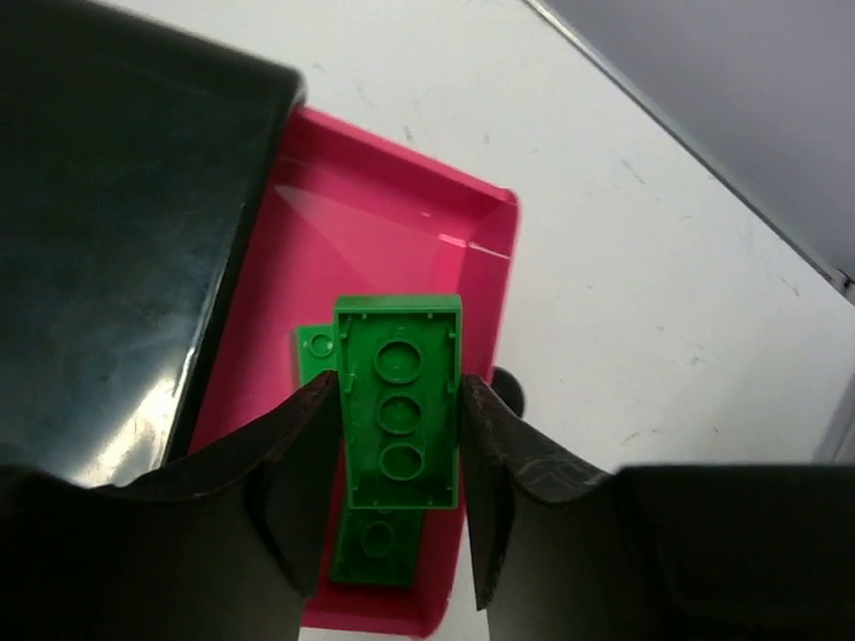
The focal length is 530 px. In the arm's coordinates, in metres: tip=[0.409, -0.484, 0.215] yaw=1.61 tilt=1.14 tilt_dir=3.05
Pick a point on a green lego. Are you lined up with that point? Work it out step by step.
Green lego: pixel (396, 341)
Spot straight below the gripper: (398, 384)
Gap right in the image ≈ -0.005 m
Gap up in the image ≈ 0.009 m
Image right, in the arm's axes = (cos(yaw), sin(yaw)) = (cos(1.61), sin(1.61)) = (-0.039, 0.999)
Image up, in the arm's axes = (-sin(yaw), cos(yaw)) = (-0.999, -0.039)
Move = gap right * image right + gap up * image up = -0.005 * (-0.039, 0.999) + 0.009 * (-0.999, -0.039) = (-0.009, -0.005) m
Target = tip + move = (0.409, -0.484) + (-0.009, -0.005) = (0.400, -0.489) m
Distance to move = sqrt((-0.009)^2 + (-0.005)^2) = 0.010 m
Lined up (within 0.02 m)? 0.010 < 0.02, so yes
